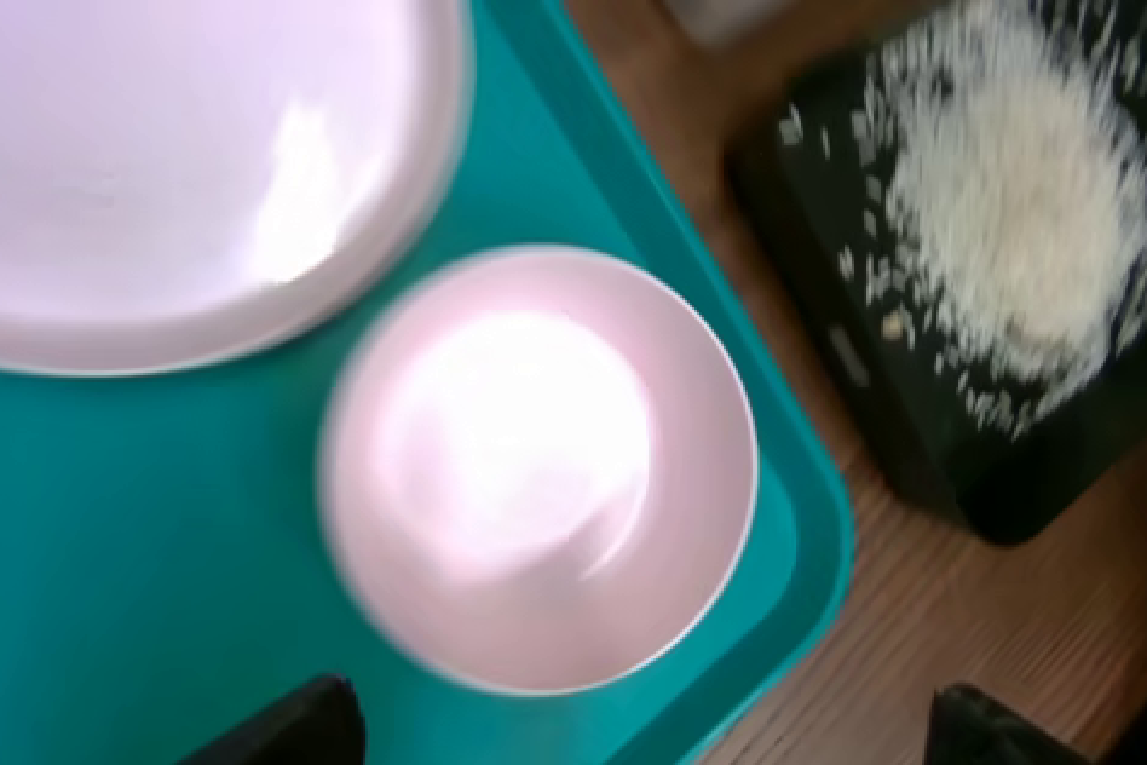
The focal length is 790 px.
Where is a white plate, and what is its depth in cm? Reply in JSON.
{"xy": [165, 160], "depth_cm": 21.2}
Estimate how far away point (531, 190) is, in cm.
25.5
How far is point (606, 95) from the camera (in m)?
0.249
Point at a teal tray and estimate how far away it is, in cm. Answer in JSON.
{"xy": [110, 604], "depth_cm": 21.4}
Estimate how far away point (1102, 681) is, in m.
0.366
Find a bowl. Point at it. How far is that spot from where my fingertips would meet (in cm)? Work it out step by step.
Where the fingertips would meet: pixel (640, 716), depth ≈ 9.5 cm
Bowl: pixel (540, 473), depth ≈ 24.2 cm
Forward = object depth − fingertip depth = 24.2 − 9.5 = 14.7 cm
Right of the fingertips ≈ -3.2 cm
Down from the fingertips ≈ -2.3 cm
Distance = √(forward² + right² + down²) = √(14.7² + (-3.2)² + (-2.3)²) = 15.2 cm
